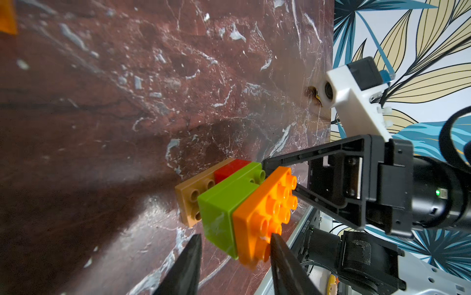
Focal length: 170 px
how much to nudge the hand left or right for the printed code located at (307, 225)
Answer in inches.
6.6 inches to the right
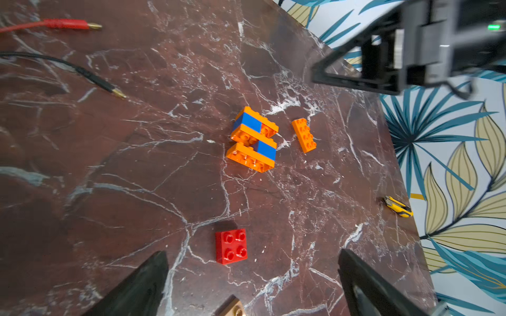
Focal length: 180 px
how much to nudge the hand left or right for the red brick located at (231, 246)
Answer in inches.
0.9 inches to the left
